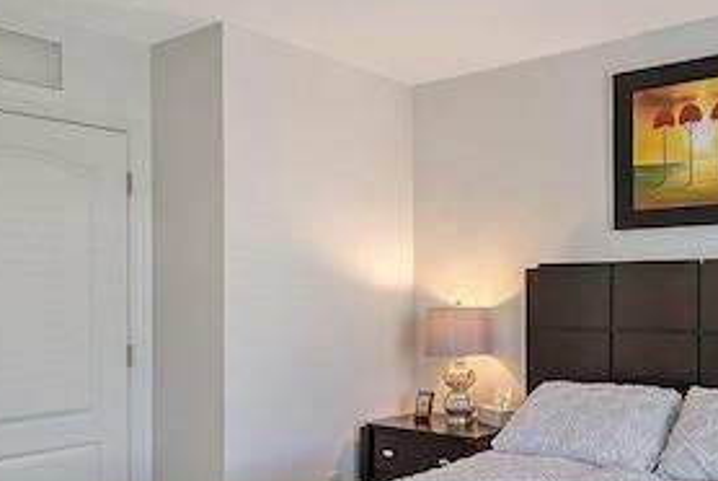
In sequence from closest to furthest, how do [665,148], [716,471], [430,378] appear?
[716,471]
[665,148]
[430,378]

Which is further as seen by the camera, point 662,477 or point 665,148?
point 665,148

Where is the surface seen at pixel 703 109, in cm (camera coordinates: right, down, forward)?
(146, -56, 310)

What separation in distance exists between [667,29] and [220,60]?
1928 mm

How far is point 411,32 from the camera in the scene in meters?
3.46

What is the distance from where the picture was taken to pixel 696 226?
3.11 meters

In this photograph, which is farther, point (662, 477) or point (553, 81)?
point (553, 81)

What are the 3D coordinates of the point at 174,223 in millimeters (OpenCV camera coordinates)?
(-790, -66, 3676)

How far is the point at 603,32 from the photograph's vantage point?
3326mm

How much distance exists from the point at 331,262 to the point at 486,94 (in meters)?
1.16

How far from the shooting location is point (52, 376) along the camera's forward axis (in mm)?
3479

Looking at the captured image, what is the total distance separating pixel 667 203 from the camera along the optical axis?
10.5ft

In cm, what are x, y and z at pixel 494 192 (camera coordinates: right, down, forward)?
(70, -24, 388)

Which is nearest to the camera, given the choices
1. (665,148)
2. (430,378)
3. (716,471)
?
(716,471)

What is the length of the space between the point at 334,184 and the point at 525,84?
3.49 ft

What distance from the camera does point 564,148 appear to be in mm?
3609

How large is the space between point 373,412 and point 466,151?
143 centimetres

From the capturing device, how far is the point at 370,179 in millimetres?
4060

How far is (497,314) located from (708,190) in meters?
1.22

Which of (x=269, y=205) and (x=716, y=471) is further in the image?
(x=269, y=205)

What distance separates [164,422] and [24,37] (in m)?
1.72

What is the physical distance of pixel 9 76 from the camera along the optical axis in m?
3.43

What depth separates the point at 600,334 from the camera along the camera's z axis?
3.33 m
